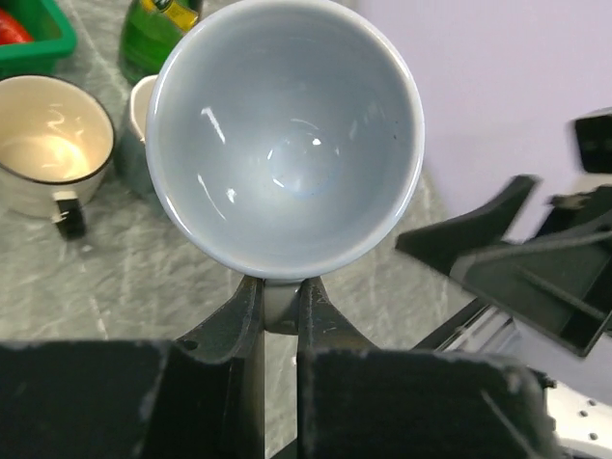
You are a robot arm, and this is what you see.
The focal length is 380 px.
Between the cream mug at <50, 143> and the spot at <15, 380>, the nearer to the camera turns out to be the spot at <15, 380>.
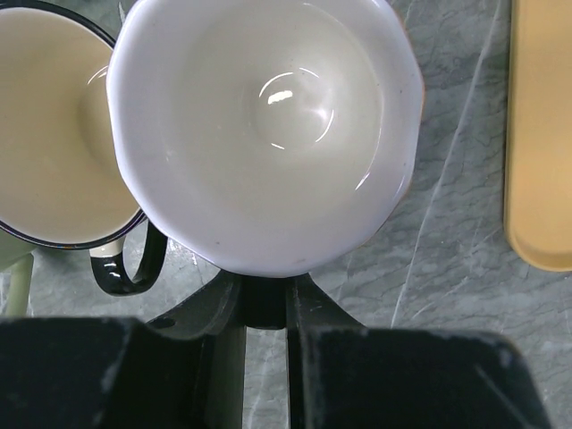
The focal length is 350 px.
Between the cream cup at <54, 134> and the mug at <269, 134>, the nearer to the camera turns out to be the mug.
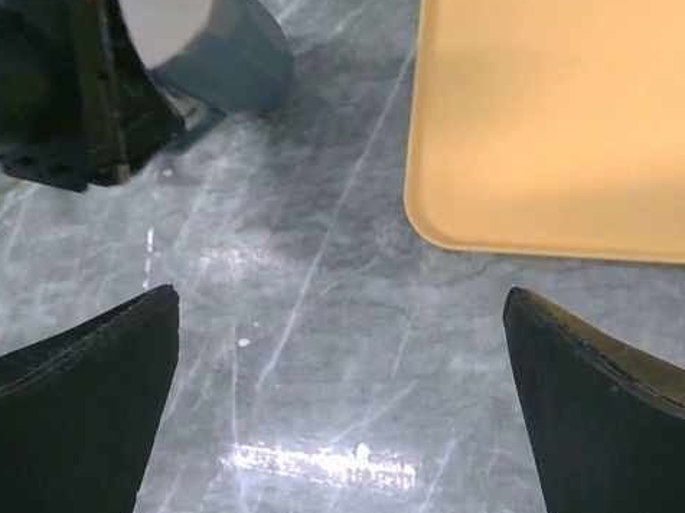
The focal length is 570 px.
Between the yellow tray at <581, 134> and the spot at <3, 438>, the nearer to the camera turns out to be the spot at <3, 438>.
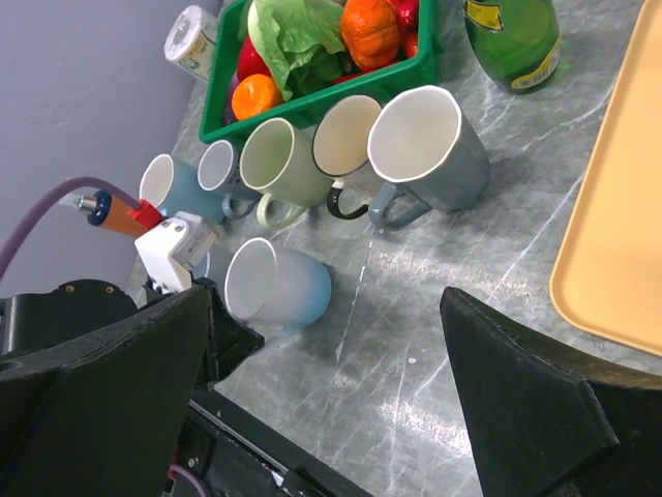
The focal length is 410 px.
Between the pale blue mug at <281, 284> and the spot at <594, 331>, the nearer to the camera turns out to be the spot at <594, 331>.
